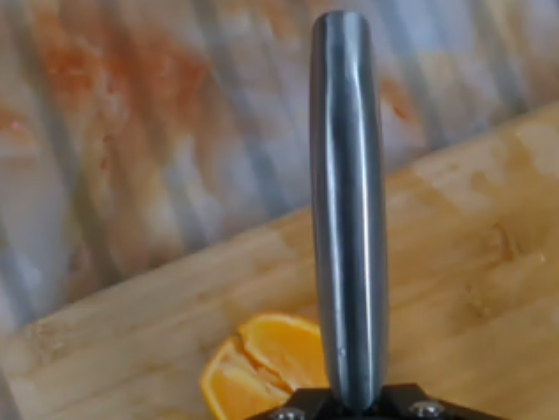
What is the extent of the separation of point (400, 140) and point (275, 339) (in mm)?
108

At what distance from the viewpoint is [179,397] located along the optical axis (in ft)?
1.149

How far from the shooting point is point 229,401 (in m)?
0.334

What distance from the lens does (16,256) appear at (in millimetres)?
373

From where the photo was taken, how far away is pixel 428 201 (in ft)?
1.137

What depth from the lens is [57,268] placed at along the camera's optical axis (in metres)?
0.371

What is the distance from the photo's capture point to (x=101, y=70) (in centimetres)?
37.3

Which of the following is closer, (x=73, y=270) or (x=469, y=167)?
(x=469, y=167)

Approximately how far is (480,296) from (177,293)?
0.431ft

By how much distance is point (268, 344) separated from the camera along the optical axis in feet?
1.087

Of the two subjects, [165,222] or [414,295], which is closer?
[414,295]

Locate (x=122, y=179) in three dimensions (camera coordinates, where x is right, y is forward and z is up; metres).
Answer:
(-0.070, 0.371, 0.014)

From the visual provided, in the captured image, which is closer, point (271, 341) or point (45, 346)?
point (271, 341)

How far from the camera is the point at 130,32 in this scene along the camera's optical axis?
0.373m

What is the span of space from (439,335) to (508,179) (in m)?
0.075

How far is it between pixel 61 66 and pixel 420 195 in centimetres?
17.3

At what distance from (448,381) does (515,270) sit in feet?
0.186

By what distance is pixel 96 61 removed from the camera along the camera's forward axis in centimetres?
37.3

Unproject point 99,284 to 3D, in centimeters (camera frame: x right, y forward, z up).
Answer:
(-8.0, 37.0, -3.3)

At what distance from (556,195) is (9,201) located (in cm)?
24.4

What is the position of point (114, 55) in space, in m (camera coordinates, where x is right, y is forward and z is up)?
(-0.075, 0.373, 0.070)
